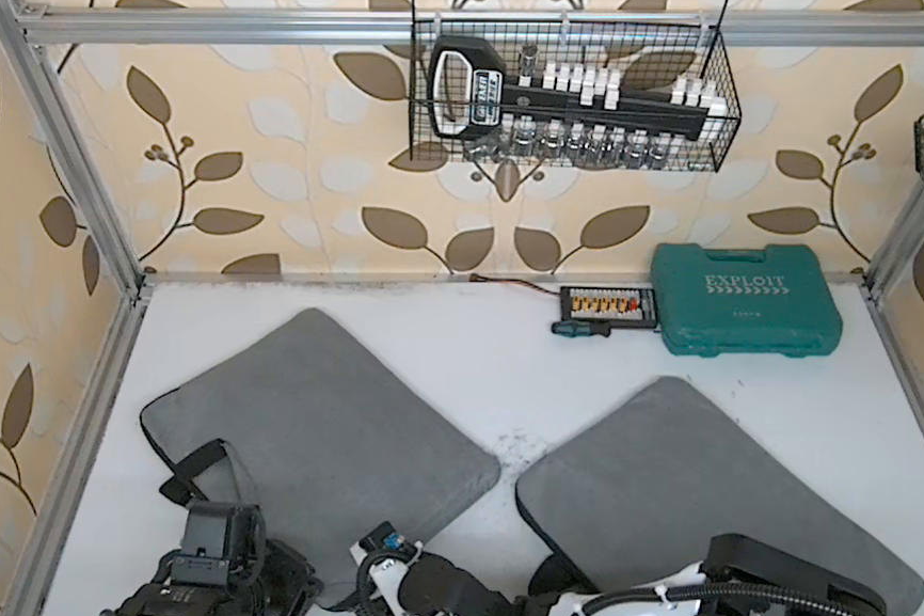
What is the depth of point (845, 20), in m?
0.930
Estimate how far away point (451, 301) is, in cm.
122.0
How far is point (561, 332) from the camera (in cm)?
115.8
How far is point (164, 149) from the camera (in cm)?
109.5
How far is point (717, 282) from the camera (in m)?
1.163
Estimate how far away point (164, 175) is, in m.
1.126
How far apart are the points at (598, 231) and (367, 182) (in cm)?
35.7
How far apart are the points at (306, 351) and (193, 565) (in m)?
0.486
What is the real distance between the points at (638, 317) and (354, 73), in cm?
52.8
